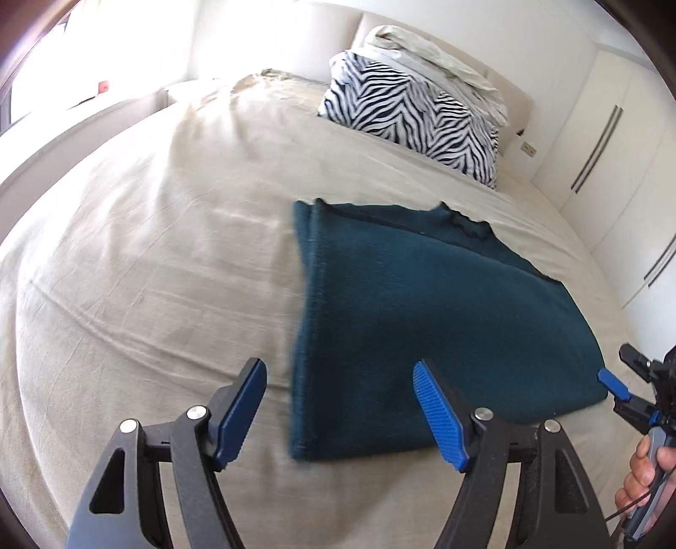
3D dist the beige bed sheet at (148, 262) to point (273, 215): 5.4 inches
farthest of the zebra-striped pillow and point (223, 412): The zebra-striped pillow
